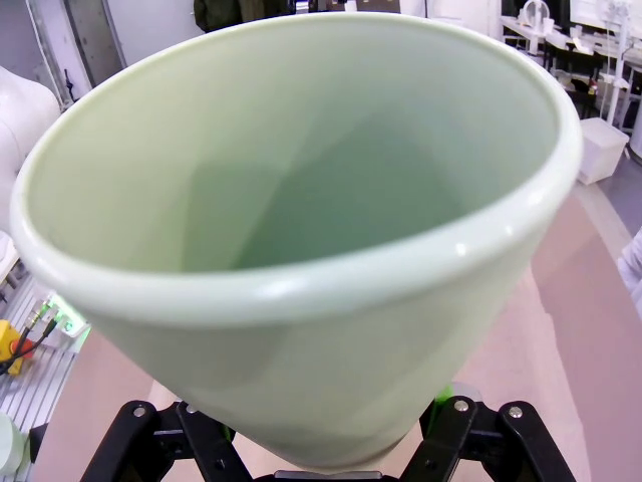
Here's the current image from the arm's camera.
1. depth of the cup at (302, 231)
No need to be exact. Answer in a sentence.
Along the camera's viewing axis, the cup at (302, 231) is 5 in out.
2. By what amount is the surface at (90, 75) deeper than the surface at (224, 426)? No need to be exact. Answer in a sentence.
The surface at (90, 75) sits deeper in the scene than the surface at (224, 426), by 138 in.
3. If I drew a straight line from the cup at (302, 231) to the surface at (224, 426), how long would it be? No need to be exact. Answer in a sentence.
The 3D distance between the cup at (302, 231) and the surface at (224, 426) comes to 3 in.
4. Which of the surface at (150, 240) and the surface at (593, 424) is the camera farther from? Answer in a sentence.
Ranking the surface at (150, 240) and the surface at (593, 424) by depth, the farther comes out as the surface at (593, 424).
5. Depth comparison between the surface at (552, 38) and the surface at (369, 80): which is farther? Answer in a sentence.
Of the surface at (552, 38) and the surface at (369, 80), the one with the larger depth is the surface at (552, 38).
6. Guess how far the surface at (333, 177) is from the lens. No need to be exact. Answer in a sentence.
In camera coordinates, the surface at (333, 177) has a depth of 5 in.
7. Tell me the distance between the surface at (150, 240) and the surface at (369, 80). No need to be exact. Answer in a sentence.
The 3D distance between the surface at (150, 240) and the surface at (369, 80) comes to 3 in.
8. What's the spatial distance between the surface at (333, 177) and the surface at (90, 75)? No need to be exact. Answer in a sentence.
From the surface at (333, 177) to the surface at (90, 75) it is 201 in.
